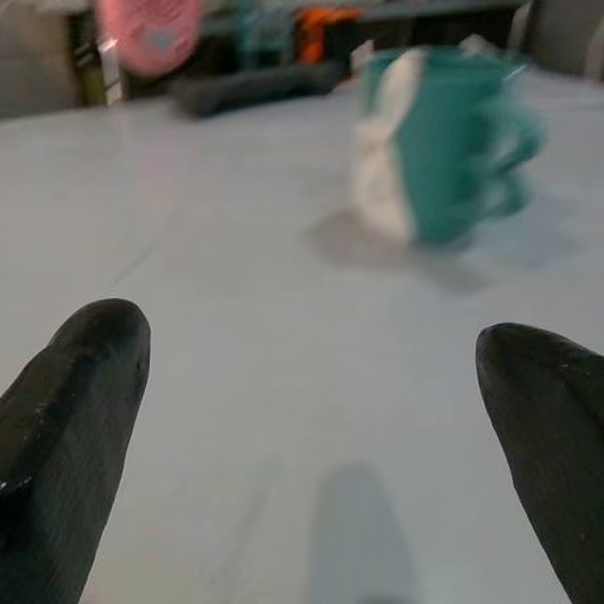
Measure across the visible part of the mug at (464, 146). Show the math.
Actual size ≈ 9.1 cm
Edges: (359, 140), (538, 151)
Size in the image = √((538 - 359)² + (151 - 140)²) = 179 px
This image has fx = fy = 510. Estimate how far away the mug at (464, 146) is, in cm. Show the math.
Depth = focal length × actual size / size in the image = 510 × 9.1 / 179 = 25.9 cm
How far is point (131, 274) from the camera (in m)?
0.285
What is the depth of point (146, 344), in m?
0.103
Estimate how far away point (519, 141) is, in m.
0.231
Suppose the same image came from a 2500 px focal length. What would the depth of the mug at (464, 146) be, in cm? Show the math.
Depth = focal length × actual size / size in the image = 2500 × 9.1 / 179 = 127.1 cm
